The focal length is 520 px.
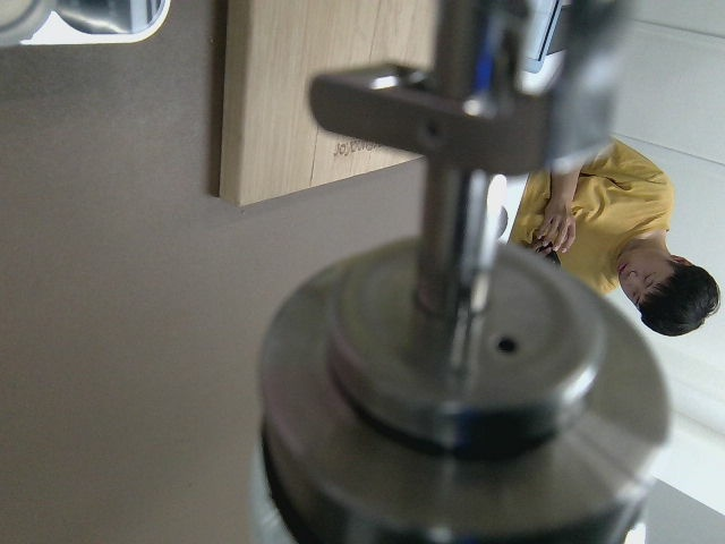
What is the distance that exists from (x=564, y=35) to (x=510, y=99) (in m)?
0.016

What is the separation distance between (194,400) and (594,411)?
311mm

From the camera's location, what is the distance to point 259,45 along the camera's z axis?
0.267 meters

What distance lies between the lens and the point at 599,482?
101 mm

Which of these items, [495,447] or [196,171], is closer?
[495,447]

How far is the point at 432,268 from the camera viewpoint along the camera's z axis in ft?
0.395

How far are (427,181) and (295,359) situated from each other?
0.053 metres

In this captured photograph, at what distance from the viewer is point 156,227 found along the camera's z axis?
11.03 inches

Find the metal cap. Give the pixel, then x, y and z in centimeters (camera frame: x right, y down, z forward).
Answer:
(476, 375), at (2.4, 2.2, 11.1)

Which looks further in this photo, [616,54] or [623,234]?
[623,234]

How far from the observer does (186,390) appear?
1.170 ft

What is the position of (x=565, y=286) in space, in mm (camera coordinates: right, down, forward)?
(52, 4, 135)

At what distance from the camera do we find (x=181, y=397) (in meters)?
0.356

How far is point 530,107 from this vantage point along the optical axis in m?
0.095

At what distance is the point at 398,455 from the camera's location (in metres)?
0.107

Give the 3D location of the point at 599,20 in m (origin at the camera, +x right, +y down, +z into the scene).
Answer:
(0.043, -0.045, 0.095)

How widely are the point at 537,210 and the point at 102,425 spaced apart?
1.387 m

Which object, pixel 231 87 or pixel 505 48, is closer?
pixel 505 48
